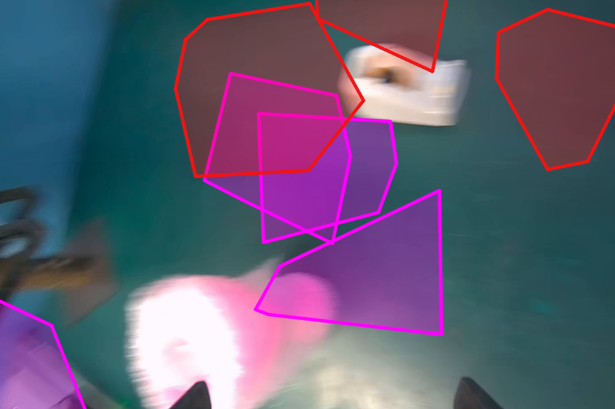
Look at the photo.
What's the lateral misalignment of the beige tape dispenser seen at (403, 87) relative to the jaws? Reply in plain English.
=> The lateral move that lines the hand up with the beige tape dispenser seen at (403, 87) is 81 millimeters to the right.
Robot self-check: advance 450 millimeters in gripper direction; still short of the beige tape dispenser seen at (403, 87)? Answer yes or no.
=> No
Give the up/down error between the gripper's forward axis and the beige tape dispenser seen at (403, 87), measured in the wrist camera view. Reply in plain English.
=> The up/down offset of the beige tape dispenser seen at (403, 87) from the tool axis, in the gripper's frame, is 91 millimeters up.
